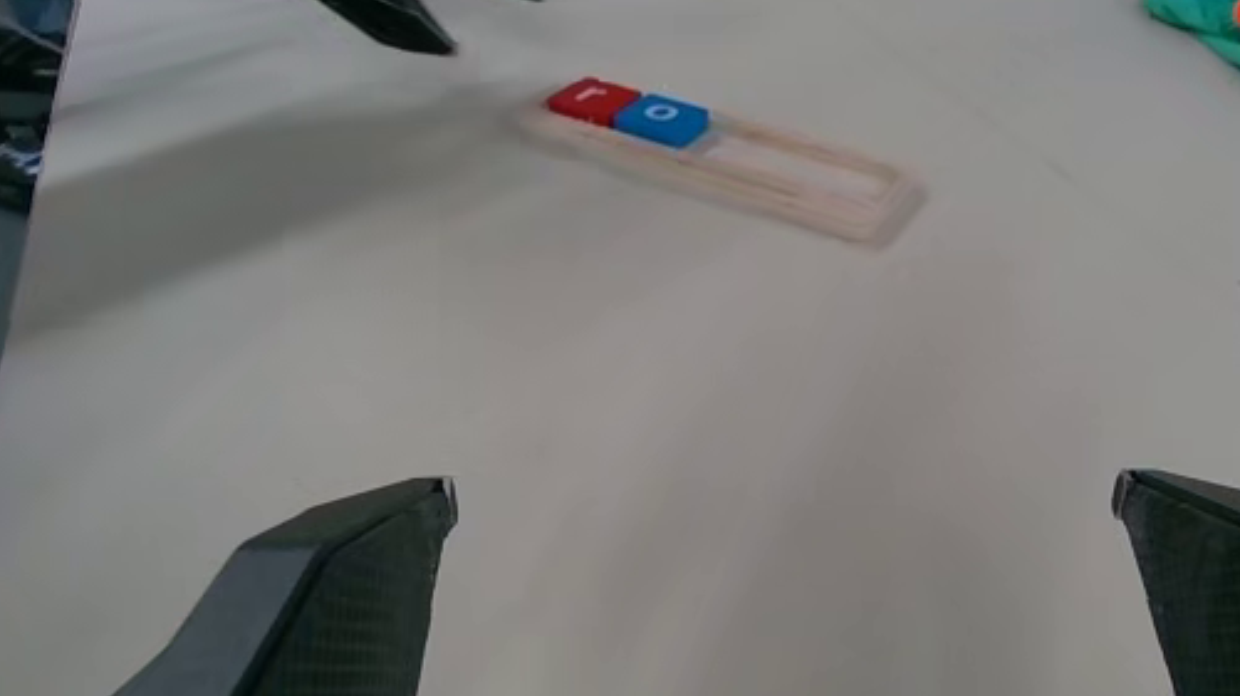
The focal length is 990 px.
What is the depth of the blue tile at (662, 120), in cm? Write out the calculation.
Real span ≈ 3.7 cm
Edge pixels: (624, 111), (704, 131)
Apparent span = √((704 - 624)² + (131 - 111)²) = 82 px
Distance = focal length × real span / apparent span = 990 × 3.7 / 82 = 44.7 cm
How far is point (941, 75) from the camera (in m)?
0.50
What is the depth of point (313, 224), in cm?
36.5
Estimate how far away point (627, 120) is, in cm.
42.4
